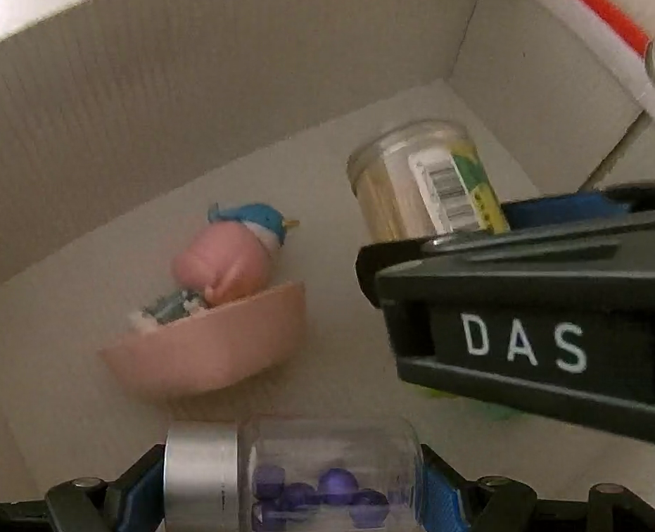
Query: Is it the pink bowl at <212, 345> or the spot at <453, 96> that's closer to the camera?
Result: pink bowl at <212, 345>
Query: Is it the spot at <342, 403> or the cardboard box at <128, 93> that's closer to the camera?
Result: cardboard box at <128, 93>
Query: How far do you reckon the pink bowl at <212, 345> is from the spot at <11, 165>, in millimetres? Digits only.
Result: 92
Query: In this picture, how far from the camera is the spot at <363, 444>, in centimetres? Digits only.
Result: 12.1
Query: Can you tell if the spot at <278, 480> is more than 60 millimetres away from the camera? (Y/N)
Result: Y
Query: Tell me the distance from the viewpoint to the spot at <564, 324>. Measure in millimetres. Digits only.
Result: 63
